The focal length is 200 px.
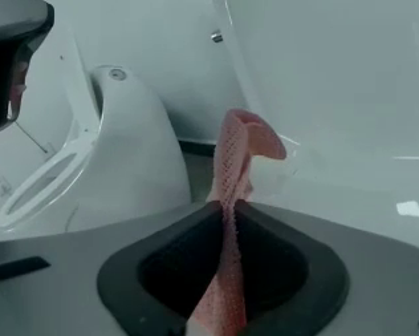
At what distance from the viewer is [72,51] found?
46.5 centimetres

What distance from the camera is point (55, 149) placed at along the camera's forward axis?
105.4cm

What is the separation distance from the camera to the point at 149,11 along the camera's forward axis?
585 mm

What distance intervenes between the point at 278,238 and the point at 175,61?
0.78 m

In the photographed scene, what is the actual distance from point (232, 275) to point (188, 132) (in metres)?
0.94

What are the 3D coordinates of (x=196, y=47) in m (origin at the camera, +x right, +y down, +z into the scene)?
(-0.050, -0.398, 0.587)

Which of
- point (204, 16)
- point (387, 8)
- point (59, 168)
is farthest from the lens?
point (59, 168)

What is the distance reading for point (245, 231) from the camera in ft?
0.34

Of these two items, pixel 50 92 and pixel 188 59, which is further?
pixel 50 92

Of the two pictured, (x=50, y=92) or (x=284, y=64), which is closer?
(x=284, y=64)

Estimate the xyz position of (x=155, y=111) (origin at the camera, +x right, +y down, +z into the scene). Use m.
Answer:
(-0.176, -0.177, 0.623)

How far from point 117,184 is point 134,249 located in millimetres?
525

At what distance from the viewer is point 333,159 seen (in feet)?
0.63

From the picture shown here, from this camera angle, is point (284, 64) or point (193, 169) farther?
point (193, 169)

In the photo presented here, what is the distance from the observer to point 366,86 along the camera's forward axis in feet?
0.46

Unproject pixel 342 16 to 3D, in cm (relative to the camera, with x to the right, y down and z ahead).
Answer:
(11.3, -11.9, 11.3)

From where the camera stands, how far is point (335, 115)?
0.17m

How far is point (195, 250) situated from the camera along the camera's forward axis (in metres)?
0.10

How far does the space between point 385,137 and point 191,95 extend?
0.74 meters

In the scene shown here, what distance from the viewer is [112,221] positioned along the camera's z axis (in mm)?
560

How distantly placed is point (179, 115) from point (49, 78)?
31.36 inches

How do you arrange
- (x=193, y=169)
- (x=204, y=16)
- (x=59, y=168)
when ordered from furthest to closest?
1. (x=193, y=169)
2. (x=59, y=168)
3. (x=204, y=16)

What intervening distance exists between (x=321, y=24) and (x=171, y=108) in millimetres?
900
